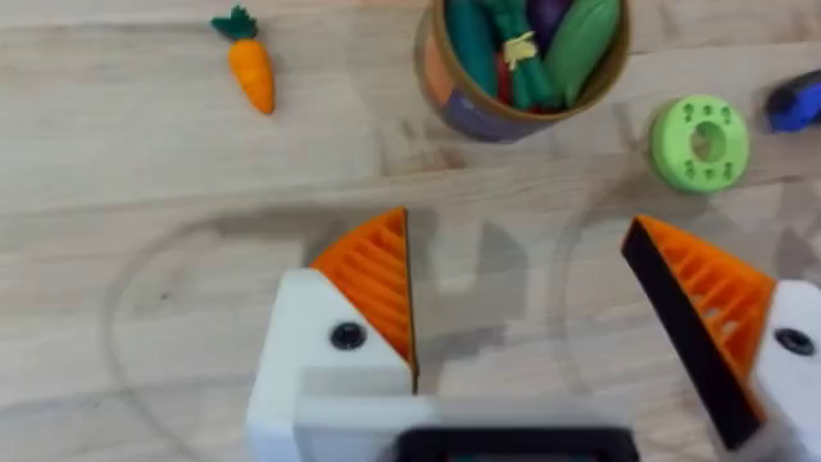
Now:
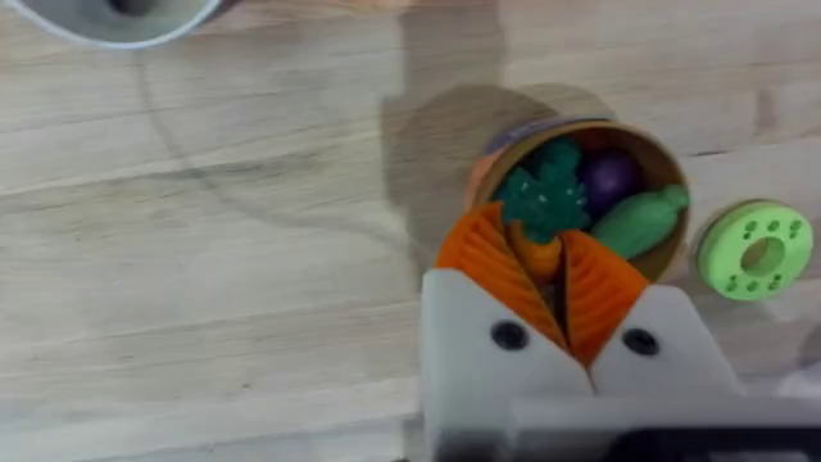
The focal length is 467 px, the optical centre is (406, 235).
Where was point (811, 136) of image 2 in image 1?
[712, 47]
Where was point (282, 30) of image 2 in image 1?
out of view
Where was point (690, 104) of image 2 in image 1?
hidden
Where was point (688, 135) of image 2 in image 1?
hidden
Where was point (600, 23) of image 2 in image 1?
out of view
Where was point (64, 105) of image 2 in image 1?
out of view
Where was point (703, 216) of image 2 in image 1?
[644, 114]
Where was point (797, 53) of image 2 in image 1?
out of view
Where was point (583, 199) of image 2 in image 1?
[534, 25]
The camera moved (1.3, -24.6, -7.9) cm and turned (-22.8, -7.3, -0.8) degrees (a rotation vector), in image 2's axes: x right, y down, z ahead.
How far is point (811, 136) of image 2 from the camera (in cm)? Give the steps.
In image 1: (712, 47)
Lens distortion: small
Without the rotation = (712, 47) rotated by (22.8, 7.3, 0.8) degrees = (937, -268)
Parallax in y = -268 − 136 = -404 px
Pixels from centre = -268 − 235 = -503 px
Depth = (focal length × move down − pixels from centre × move ahead) ÷ parallax = (467 × (-24.6) − (-503) × (-7.9)) ÷ (-404) = (-11488.2 − 3973.7) ÷ (-404) = -15461.9 ÷ (-404) = 38.3 cm
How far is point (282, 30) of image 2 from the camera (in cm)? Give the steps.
In image 1: out of view, so can't triangulate
Depth by eye ≈ 34.5 cm
